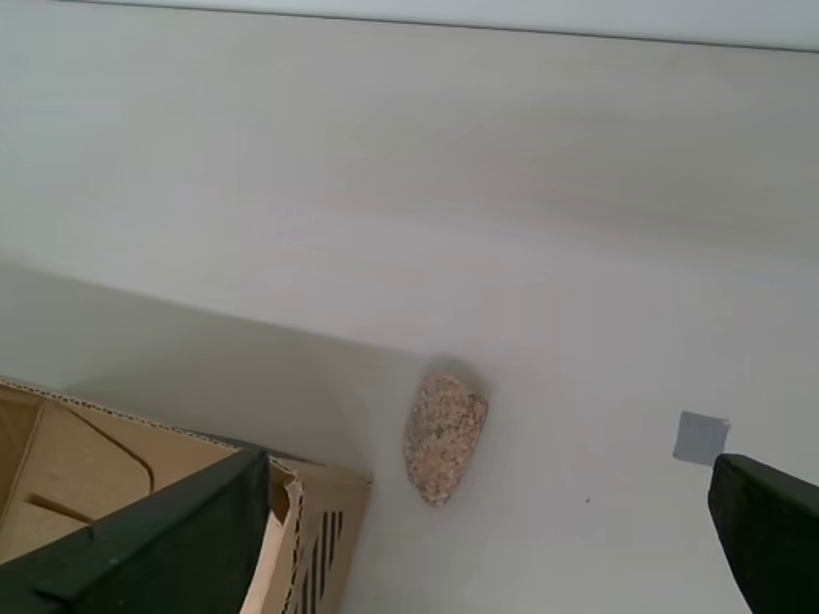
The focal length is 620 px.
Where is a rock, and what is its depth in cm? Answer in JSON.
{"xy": [447, 417], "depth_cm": 34.0}
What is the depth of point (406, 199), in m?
0.39
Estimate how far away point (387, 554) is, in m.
0.35
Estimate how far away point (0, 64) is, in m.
0.49
